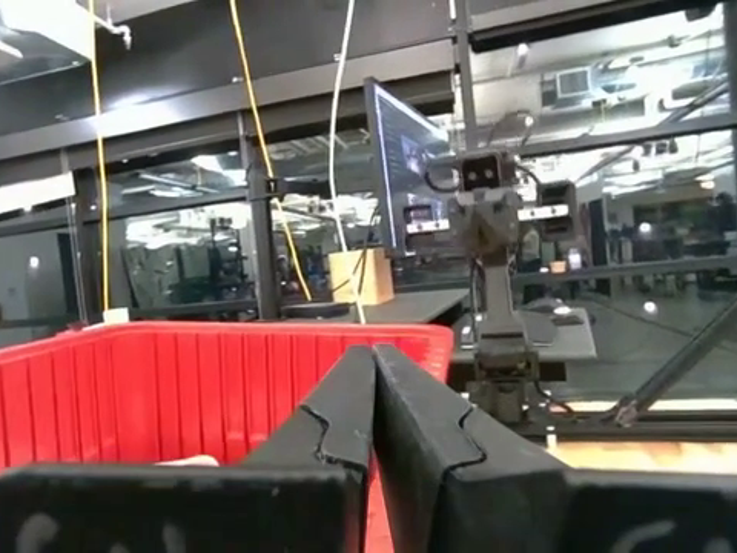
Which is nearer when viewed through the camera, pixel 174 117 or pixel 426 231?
pixel 426 231

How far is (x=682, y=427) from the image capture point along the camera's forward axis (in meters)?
0.748

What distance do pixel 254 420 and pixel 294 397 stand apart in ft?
0.213

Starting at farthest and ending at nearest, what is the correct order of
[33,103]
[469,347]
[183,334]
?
1. [33,103]
2. [469,347]
3. [183,334]

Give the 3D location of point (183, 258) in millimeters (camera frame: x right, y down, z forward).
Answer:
(-1503, -143, 3911)

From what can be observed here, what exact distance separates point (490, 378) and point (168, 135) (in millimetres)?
3111

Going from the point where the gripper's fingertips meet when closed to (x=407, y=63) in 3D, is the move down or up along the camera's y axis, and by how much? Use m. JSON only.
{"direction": "up", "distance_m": 1.140}

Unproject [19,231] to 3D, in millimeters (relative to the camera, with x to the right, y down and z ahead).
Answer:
(-3006, -392, 4000)

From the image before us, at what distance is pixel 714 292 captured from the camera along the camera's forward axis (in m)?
2.857

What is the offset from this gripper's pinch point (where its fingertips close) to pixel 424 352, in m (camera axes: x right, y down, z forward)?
(0.062, 0.067, 0.465)

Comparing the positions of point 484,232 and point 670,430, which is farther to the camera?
point 670,430

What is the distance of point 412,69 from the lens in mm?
2641

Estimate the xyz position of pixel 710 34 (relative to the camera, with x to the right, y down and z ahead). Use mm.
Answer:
(1722, -1225, 2666)

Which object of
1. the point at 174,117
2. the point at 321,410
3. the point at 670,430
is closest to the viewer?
the point at 321,410

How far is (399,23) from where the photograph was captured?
2686 mm

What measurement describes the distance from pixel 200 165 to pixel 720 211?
315.5 cm

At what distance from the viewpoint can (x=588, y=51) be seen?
284.5 cm

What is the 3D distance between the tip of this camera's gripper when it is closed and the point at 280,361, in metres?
0.530

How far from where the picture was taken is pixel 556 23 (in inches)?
99.55

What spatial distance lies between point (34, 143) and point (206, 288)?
173.9cm

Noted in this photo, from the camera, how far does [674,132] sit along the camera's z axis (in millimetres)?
2729

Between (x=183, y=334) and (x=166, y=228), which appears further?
(x=166, y=228)

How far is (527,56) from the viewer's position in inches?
113.90

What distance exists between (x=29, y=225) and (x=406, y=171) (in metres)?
4.090

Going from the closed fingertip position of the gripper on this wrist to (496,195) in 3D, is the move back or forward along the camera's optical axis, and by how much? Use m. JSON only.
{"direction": "forward", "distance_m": 0.438}

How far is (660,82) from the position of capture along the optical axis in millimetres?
2826

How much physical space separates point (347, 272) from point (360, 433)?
1.460m
